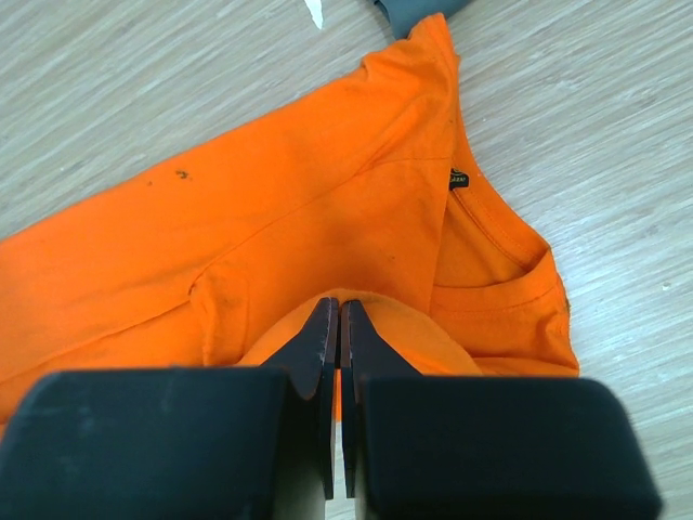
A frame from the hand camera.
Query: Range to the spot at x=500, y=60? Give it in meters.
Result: 0.269 meters, roughly.
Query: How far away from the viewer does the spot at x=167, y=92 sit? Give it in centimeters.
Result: It's about 32.1 centimeters away.
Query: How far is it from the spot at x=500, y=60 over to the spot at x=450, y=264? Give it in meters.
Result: Around 0.135 meters.
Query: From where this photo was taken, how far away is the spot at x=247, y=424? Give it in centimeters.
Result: About 3.3 centimeters from the camera.
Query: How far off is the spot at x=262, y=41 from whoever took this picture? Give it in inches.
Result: The depth is 11.9 inches.
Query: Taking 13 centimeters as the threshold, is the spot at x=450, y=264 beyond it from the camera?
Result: Yes.
